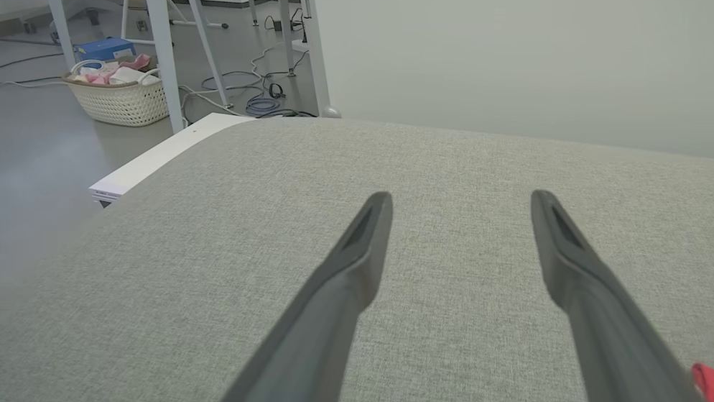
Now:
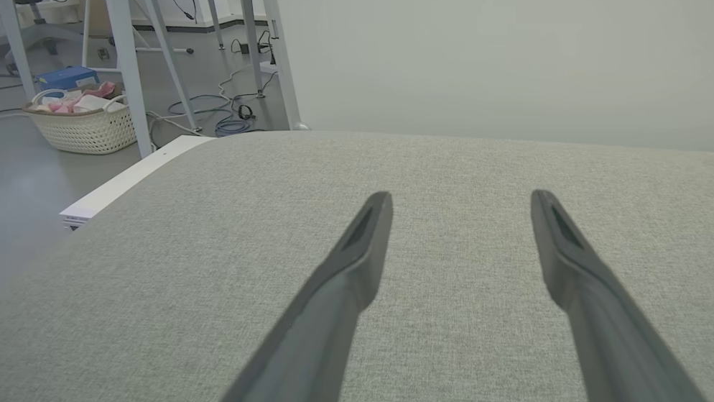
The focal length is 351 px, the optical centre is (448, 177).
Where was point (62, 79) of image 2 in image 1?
[100, 50]
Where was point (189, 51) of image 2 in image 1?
[224, 26]
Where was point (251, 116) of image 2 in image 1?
[282, 95]
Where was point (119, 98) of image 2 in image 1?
[154, 72]
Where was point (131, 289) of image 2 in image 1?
[144, 293]
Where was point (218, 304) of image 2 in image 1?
[233, 320]
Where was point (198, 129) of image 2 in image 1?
[229, 105]
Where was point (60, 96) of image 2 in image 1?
[98, 66]
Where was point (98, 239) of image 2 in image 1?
[115, 230]
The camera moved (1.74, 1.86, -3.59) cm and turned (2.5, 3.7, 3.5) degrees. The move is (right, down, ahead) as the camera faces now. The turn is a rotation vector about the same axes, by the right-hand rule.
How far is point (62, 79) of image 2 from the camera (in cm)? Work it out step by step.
Match in image 1: (100, 50)
Lens distortion: too large to triangulate
Estimated depth ≈ 114.2 cm
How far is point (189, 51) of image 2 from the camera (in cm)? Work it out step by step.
Match in image 1: (224, 26)
Lens distortion: small
Corrected for the turn = (224, 26) rotated by (-2.5, -3.7, -3.5) degrees = (186, 52)
Shift in x = 186 - 189 = -3 px, too small to triangulate
Estimated depth ≈ 221.1 cm
